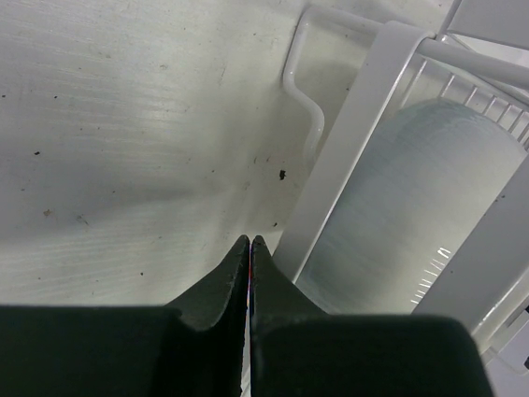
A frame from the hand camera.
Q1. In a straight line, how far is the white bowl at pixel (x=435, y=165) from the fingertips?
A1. Approximately 7.8 cm.

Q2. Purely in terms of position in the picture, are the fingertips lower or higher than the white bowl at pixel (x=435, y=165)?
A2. Lower.

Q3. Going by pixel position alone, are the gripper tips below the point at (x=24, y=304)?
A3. No.

